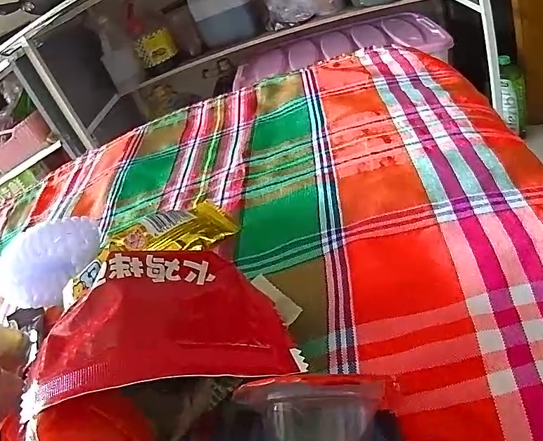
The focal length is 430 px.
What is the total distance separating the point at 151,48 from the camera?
1151 mm

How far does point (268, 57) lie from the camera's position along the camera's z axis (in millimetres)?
1148

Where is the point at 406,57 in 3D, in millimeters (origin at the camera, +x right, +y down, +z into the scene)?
(106, -140, 329)

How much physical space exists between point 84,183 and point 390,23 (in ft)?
3.264

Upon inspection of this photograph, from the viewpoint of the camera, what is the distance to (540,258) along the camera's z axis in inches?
5.60

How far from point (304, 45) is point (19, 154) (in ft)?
2.636

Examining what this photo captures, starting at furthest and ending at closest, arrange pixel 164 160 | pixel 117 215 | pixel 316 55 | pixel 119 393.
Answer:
pixel 316 55, pixel 164 160, pixel 117 215, pixel 119 393

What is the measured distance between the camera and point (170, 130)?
377 mm

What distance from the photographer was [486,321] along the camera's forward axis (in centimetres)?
13.1

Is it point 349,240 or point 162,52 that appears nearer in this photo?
point 349,240

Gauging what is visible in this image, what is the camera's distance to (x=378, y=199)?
0.661 feet

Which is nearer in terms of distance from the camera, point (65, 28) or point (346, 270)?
point (346, 270)

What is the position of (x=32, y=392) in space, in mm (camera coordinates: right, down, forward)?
(-73, 47, 108)

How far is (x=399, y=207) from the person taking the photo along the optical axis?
19.1 centimetres

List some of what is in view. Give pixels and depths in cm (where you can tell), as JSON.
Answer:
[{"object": "yellow wrapper", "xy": [174, 225], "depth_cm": 20.2}, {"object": "clear plastic cup", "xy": [315, 435]}, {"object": "red snack bag", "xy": [160, 323], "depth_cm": 11.7}]

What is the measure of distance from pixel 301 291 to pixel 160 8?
124.6 centimetres

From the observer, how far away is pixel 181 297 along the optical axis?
127mm

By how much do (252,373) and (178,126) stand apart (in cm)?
30.2
